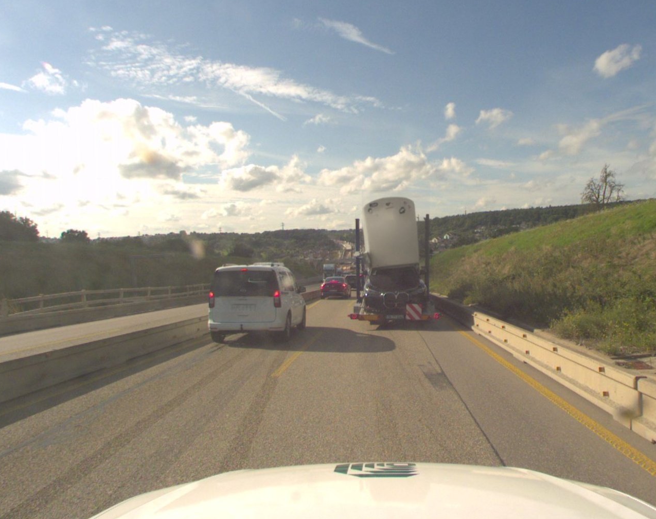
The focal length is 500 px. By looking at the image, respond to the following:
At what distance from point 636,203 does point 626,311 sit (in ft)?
91.3

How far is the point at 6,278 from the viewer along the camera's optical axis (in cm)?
6625

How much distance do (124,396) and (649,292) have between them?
1247 cm

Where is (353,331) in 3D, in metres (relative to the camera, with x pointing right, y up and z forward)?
(0.75, -1.94, 13.53)

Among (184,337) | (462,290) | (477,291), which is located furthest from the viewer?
(462,290)

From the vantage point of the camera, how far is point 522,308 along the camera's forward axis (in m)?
15.2

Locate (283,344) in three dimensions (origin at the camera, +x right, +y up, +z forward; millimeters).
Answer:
(-941, -1885, 11298)

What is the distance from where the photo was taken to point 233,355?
9.98m

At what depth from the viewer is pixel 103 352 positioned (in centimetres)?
881

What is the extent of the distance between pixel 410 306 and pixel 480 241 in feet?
204

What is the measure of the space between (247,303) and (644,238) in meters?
19.2

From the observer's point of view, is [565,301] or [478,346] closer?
[478,346]

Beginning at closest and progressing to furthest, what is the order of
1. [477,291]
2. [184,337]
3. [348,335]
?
[184,337] < [348,335] < [477,291]

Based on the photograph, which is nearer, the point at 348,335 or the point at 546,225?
the point at 348,335

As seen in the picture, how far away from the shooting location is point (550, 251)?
35016 millimetres

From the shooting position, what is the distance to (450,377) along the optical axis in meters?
7.14

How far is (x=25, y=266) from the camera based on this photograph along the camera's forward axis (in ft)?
242

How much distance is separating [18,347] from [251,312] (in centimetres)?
572

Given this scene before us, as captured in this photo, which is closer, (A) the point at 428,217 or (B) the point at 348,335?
(B) the point at 348,335

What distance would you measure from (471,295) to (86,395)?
19269 mm

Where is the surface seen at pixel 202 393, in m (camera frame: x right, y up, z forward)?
(-1.64, -1.76, 6.75)

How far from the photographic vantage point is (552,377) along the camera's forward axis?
22.2 feet

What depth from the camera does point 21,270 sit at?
236ft
